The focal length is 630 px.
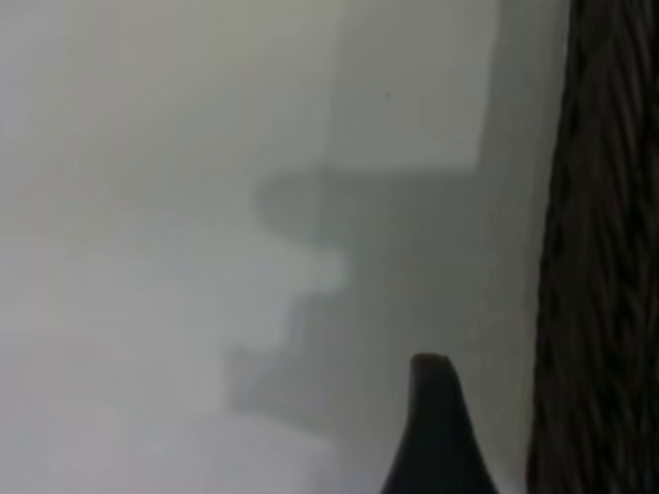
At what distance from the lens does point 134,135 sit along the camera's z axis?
269 mm

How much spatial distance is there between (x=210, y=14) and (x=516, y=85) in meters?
0.132

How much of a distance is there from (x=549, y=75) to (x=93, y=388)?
0.754 ft

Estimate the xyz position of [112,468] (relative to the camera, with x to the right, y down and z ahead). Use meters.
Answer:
(-0.094, 0.090, 0.266)

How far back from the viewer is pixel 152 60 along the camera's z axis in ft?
0.886

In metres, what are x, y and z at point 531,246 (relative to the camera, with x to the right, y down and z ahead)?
(0.080, -0.003, 0.261)

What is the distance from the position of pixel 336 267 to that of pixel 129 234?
89 millimetres

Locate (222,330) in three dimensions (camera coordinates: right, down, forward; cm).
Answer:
(-4.8, 3.2, 26.6)

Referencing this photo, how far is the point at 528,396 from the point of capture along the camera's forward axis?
259mm

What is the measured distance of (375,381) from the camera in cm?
26.2

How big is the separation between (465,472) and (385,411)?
0.180 metres

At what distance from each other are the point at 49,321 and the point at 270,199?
0.107 m

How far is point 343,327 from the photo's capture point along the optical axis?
0.263 m

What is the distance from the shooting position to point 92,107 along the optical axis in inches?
10.65

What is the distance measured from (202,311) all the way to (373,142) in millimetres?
101

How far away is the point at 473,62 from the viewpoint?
0.263 m

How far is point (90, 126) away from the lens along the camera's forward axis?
0.270 metres

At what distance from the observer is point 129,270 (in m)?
0.268
